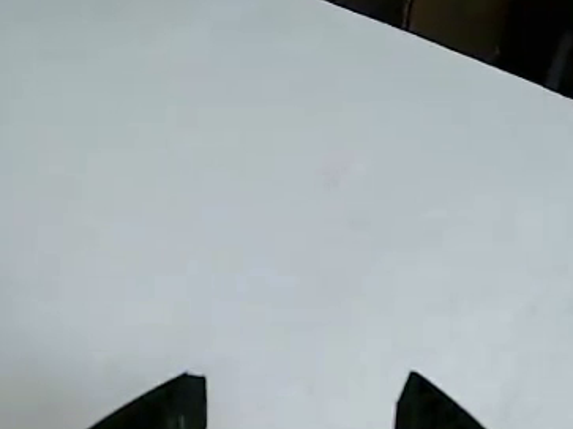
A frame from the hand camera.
Which one is farther, camera-wise: pixel column 254, row 227 or pixel column 38, row 30?
=> pixel column 38, row 30
distance from camera to pixel column 212, row 24, in mm? Roughly is fine. Number only.
=> 452
Report the depth value at pixel column 564, row 320. (in mm) Roughly is fine. Number only.
=> 292
does pixel column 542, row 169 sit further than 200 millimetres away from the lens
Return a boolean.
=> True
I want to know how far pixel column 520, row 264 is from the camera. (in mm) Roughly is fine. Number only.
=> 315
Tell me the distance between pixel column 212, row 24 and pixel column 520, row 264. (in mm) Roughly is fine. Number only.
=> 244
How far would I have to move to get from pixel column 38, row 30 to pixel column 254, row 227 in a straight line, in mm? Roughly is fine. Number only.
=> 207
